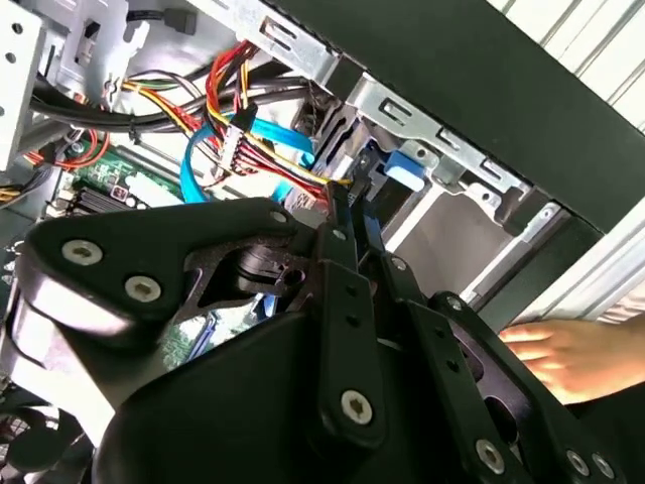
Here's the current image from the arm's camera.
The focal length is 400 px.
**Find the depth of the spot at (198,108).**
I'd say 23.9cm.

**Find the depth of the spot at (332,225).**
I'd say 12.3cm.

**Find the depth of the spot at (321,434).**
I'd say 6.0cm.

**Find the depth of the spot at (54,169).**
I'd say 29.9cm.

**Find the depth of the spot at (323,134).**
I'd say 24.4cm.

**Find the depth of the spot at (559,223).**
I'd say 16.3cm.

